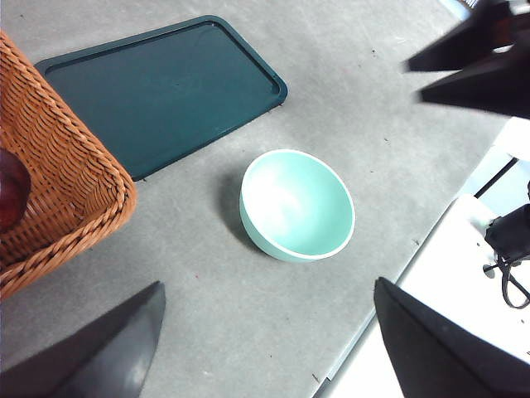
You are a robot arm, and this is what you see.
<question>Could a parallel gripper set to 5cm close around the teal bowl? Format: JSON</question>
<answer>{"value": false}</answer>
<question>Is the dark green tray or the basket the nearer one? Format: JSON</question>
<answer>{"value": "basket"}</answer>
